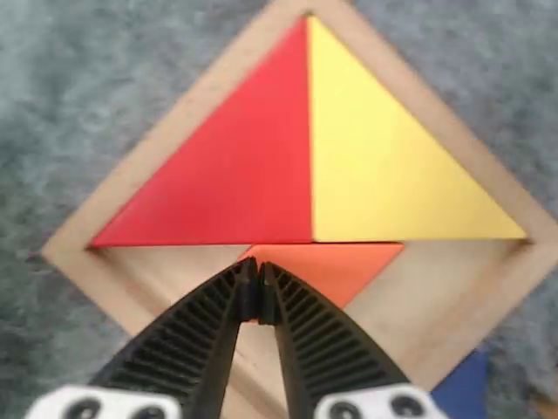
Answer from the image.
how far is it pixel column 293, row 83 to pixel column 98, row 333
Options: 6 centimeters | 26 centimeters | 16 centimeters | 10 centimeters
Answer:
10 centimeters
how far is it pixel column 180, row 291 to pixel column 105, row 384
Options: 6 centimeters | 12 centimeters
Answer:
6 centimeters
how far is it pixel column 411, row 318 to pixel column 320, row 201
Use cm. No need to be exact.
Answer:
5 centimeters
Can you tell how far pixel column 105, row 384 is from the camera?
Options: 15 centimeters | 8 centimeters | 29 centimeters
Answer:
8 centimeters
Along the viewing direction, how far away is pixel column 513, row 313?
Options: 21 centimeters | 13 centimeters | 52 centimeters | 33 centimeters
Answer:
13 centimeters
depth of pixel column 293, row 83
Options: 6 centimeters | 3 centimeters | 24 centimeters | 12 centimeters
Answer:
12 centimeters
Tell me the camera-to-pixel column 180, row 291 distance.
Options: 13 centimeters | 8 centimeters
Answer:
13 centimeters
